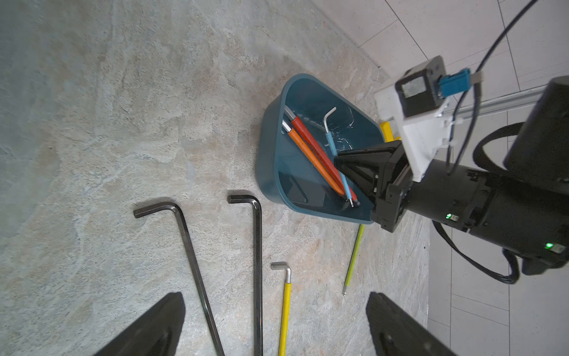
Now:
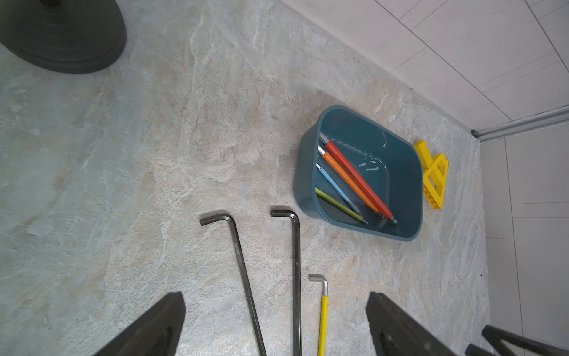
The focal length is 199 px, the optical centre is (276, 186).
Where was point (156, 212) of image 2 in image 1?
[65, 203]
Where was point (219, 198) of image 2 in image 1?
[160, 183]
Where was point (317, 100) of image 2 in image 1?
[283, 67]
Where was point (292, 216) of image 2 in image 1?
[253, 202]
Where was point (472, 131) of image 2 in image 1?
hidden
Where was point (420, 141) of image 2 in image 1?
[384, 122]
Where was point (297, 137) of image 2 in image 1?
[259, 110]
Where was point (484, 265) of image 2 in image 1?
[427, 238]
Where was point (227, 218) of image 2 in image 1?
[171, 207]
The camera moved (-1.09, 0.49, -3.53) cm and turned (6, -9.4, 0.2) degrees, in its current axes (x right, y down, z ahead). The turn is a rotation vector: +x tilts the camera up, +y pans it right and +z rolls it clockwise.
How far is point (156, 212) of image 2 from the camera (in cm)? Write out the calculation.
Match in image 1: (65, 203)
Lens distortion: small
Corrected for the turn = (65, 203) rotated by (-6, 9.4, -0.2) degrees = (122, 221)
Shift in x = 122 - 156 = -34 px
Pixels from centre = 122 - 276 = -154 px
Depth = (focal length * move right - pixels from centre * move ahead) / shift = (199 * (-1.09) - (-154) * (-3.53)) / (-34) = (-216.91 - 543.62) / (-34) = -760.53 / (-34) = 22.4 cm
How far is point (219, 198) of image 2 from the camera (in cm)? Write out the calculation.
Match in image 1: (160, 183)
Lens distortion: small
Corrected for the turn = (160, 183) rotated by (-6, 9.4, -0.2) degrees = (200, 204)
Shift in x = 200 - 219 = -19 px
Pixels from centre = 200 - 276 = -76 px
Depth = (focal length * move right - pixels from centre * move ahead) / shift = (199 * (-1.09) - (-76) * (-3.53)) / (-19) = (-216.91 - 268.28) / (-19) = -485.19 / (-19) = 25.5 cm
